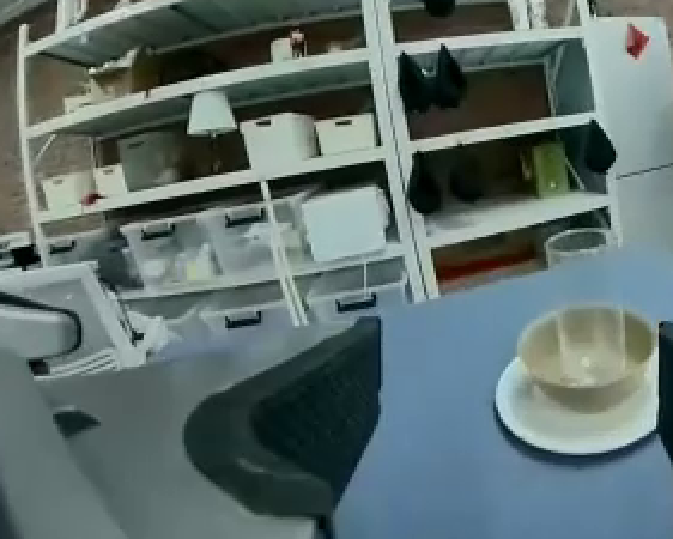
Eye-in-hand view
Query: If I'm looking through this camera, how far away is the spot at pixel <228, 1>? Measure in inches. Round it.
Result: I'd estimate 60 inches.
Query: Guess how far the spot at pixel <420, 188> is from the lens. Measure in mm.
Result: 1464 millimetres or so.
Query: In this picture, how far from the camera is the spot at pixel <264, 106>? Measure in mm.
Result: It's about 2122 millimetres away.
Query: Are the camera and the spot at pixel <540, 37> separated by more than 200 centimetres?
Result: no
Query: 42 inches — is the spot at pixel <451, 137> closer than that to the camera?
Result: no
